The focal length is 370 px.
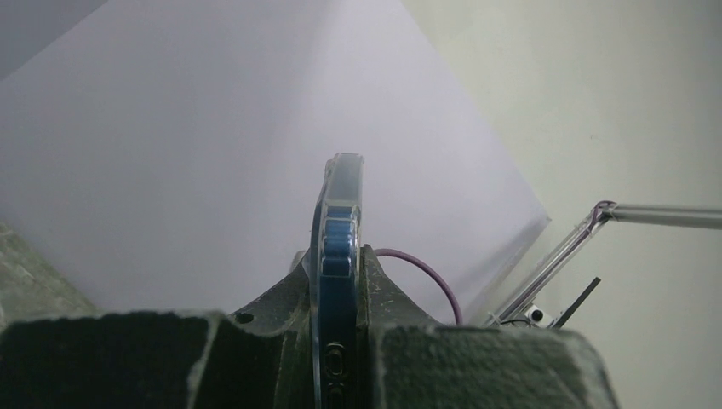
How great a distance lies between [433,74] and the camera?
840mm

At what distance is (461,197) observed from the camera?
2.886 feet

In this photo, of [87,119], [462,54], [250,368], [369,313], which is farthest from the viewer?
[462,54]

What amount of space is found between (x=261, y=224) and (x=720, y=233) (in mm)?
1413

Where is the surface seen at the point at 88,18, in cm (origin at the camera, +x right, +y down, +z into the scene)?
(-51.0, -35.3, 68.1)

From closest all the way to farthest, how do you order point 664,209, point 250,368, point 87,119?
point 250,368
point 87,119
point 664,209

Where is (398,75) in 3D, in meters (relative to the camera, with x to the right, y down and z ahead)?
(0.086, -0.292, 0.818)

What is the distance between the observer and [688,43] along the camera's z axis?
1118mm

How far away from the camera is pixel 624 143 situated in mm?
1073

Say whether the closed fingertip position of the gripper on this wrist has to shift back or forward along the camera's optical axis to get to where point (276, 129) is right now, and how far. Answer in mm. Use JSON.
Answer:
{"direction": "forward", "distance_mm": 608}

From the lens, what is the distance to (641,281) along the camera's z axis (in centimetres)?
110.3

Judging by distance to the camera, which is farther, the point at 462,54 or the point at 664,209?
the point at 462,54

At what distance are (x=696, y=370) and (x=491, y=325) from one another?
905 millimetres

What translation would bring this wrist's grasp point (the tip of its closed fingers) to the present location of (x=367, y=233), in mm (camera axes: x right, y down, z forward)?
(22, 43, 671)

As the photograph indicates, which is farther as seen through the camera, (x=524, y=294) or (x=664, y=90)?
(x=664, y=90)

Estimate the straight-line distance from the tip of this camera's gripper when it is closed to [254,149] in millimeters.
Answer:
649

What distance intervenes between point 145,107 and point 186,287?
0.360m

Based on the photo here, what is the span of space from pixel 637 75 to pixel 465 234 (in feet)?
2.459

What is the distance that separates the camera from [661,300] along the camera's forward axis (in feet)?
3.686

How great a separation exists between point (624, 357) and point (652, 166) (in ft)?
1.923

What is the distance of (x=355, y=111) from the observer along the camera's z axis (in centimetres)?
79.6

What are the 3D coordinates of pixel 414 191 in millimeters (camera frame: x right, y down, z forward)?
(124, -36, 844)

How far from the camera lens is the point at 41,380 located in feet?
0.100

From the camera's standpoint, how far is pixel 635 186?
1.090 metres

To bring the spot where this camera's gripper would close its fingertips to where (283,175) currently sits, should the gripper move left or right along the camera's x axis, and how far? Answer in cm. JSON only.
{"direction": "left", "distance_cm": 15.2}

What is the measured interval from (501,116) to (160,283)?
0.893 m

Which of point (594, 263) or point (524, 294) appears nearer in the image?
point (524, 294)
